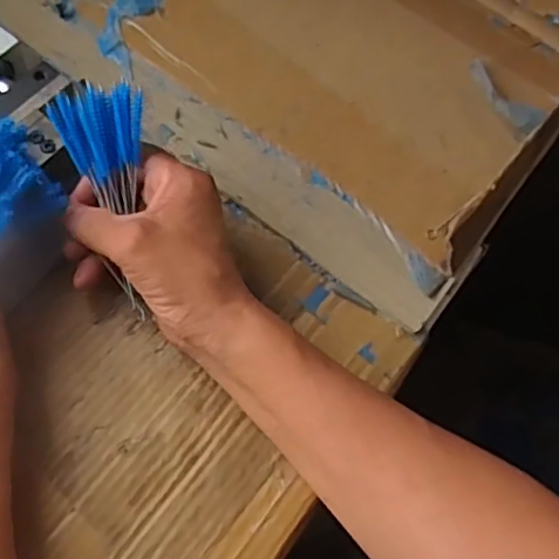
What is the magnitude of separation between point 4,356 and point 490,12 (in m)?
0.499

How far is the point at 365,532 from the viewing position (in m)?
0.385

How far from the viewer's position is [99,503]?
0.380 metres

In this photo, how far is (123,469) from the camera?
1.281ft

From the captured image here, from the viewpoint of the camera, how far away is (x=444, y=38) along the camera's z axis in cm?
58.6

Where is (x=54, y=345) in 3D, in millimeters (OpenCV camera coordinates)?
(-138, 40, 409)

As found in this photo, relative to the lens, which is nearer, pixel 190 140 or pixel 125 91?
pixel 125 91

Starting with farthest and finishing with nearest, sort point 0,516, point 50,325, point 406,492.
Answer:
point 50,325 → point 406,492 → point 0,516

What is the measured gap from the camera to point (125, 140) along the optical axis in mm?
386

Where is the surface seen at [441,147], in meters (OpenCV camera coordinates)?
(0.120, -0.100, 0.534)

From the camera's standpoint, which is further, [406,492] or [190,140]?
[190,140]

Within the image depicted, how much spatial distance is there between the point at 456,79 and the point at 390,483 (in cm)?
33.8

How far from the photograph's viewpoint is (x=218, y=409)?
0.415 meters

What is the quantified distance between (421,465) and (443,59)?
1.142 feet

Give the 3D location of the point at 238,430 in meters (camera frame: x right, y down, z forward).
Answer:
(-0.025, 0.090, 0.413)

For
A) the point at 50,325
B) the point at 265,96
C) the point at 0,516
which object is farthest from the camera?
the point at 265,96

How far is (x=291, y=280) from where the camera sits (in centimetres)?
45.9

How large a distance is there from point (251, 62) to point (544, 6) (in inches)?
10.04

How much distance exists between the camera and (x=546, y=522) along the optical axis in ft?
1.187

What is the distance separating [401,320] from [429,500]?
0.130 metres

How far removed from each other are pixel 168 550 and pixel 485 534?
0.544 ft

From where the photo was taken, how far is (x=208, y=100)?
1.668 ft
